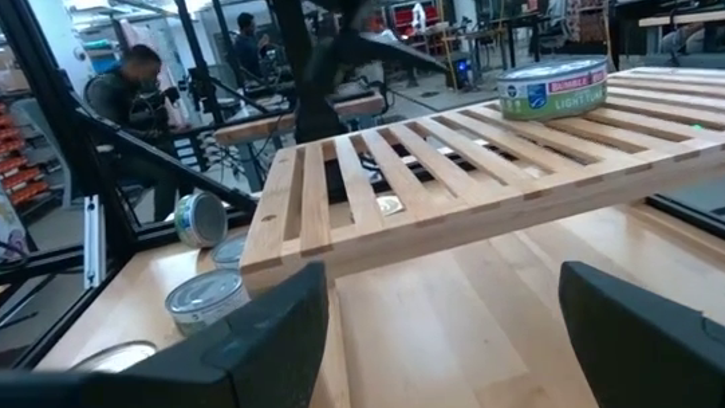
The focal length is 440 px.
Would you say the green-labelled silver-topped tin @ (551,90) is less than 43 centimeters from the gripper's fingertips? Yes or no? Yes.
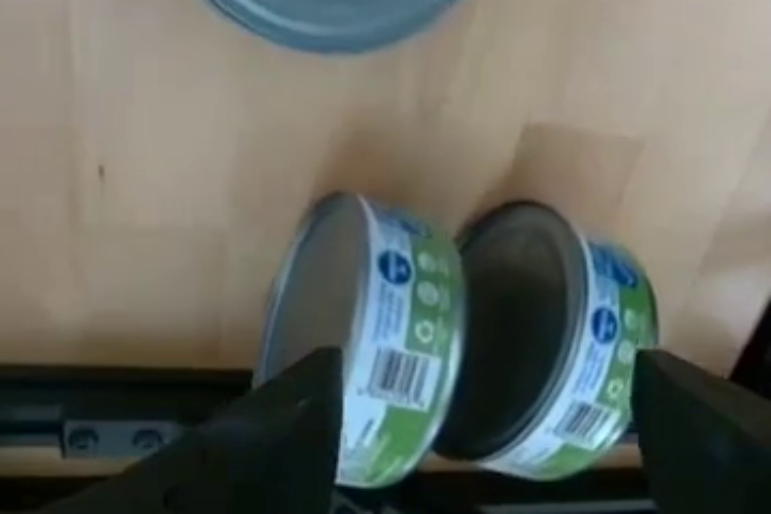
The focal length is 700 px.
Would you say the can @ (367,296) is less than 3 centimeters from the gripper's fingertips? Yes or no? No.
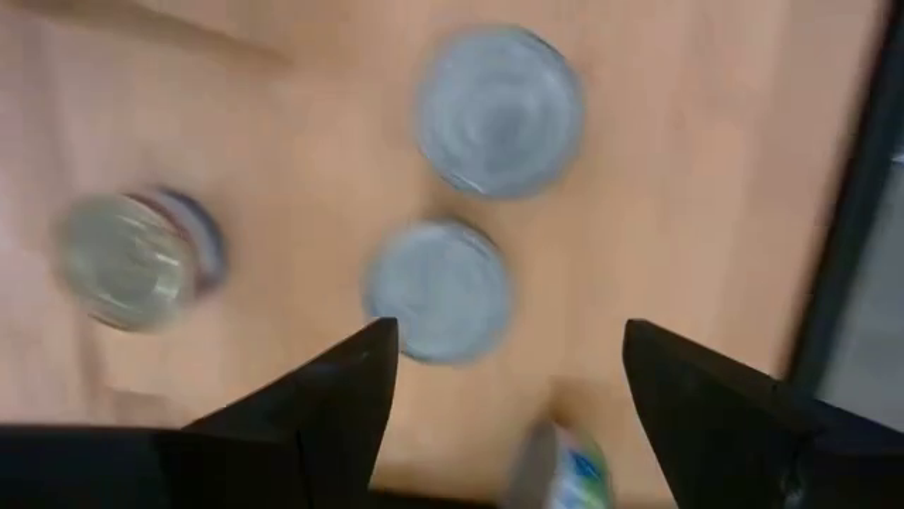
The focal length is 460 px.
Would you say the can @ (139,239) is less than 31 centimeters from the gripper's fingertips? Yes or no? Yes.
